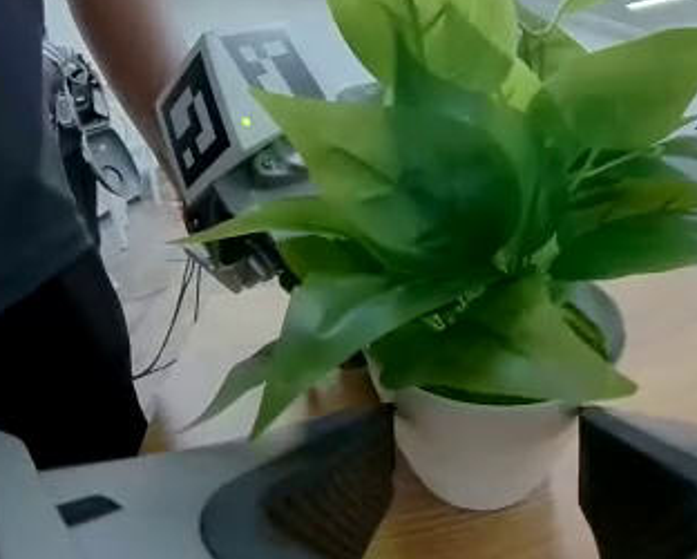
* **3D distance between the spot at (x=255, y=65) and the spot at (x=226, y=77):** 1 inch
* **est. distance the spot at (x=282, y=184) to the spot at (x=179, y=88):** 3 inches
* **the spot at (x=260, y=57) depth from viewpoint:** 7 inches
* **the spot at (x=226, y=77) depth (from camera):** 6 inches
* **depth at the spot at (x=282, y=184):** 8 inches
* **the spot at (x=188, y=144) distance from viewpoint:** 7 inches
